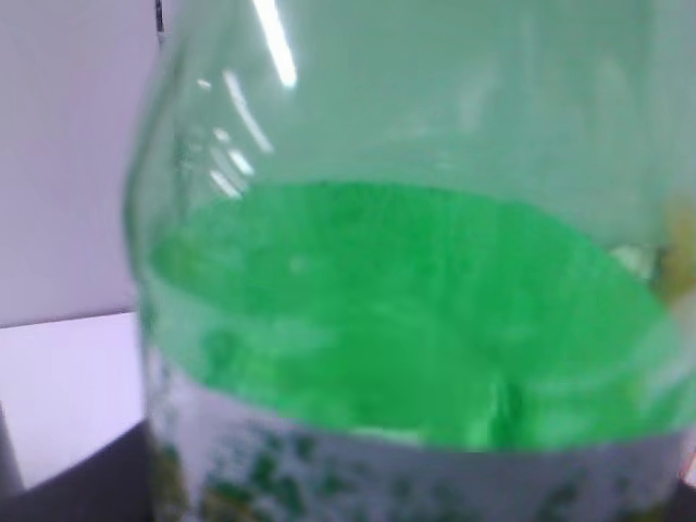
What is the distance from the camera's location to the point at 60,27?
10.92 inches

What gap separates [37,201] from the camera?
315 millimetres

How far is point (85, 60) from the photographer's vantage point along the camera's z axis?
28.6 cm

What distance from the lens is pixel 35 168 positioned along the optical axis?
11.99 inches

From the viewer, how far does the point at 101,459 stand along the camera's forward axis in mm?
76

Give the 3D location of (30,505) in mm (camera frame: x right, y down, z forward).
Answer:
(-38, 31, 63)

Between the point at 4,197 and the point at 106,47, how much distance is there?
0.10 metres

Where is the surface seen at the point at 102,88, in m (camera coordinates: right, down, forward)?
(-0.136, -0.086, 0.295)

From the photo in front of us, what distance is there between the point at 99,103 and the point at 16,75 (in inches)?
1.59

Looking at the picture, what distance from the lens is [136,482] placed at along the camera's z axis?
0.07 meters

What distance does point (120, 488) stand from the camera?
0.222ft

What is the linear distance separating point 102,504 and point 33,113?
0.29 metres

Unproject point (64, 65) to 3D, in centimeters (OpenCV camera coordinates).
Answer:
(-15.1, -9.5, 28.5)

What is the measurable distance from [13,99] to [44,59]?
0.03 meters

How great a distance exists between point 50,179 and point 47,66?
6.4cm

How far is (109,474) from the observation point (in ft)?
0.23

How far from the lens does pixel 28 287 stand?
335mm
